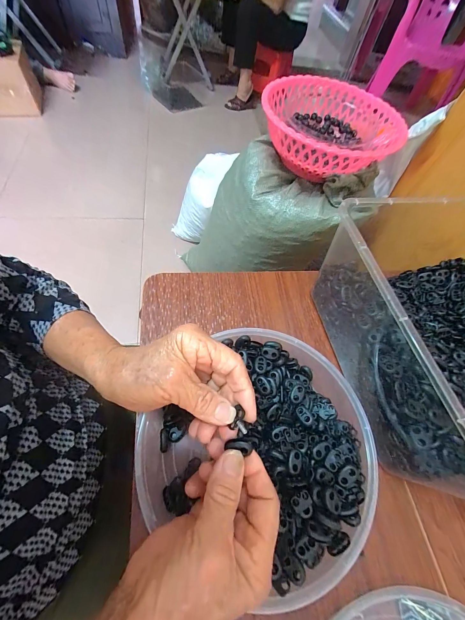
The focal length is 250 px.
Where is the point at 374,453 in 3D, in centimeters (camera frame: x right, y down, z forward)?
(14.1, 14.2, 24.9)

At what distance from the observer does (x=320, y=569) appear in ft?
0.674

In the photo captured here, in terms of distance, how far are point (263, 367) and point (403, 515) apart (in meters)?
0.211

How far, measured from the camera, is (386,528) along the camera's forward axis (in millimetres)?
258

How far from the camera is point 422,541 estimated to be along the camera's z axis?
0.257m

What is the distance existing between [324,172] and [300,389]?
464 millimetres

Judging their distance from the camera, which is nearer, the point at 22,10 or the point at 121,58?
the point at 22,10

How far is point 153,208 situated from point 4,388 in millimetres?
2023

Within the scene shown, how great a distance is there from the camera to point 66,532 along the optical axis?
241 millimetres

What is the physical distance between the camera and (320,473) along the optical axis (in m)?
0.229

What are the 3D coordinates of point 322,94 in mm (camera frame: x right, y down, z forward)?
(219, -522, 609)

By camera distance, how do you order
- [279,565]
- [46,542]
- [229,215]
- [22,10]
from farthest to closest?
[22,10] > [229,215] > [46,542] > [279,565]

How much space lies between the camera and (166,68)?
1.839 metres

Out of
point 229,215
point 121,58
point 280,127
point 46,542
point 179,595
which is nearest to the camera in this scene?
point 179,595

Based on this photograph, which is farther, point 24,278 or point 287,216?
point 287,216

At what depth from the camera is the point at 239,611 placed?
140 mm

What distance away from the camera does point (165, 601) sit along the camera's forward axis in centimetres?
13.2

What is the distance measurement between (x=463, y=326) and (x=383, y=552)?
28.9 cm

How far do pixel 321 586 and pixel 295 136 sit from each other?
608mm

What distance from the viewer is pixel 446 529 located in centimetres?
26.0

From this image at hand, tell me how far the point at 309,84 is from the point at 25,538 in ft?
2.985

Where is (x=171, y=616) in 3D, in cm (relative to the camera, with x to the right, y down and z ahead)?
(-3.2, 15.8, 13.0)

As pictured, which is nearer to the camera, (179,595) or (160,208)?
(179,595)
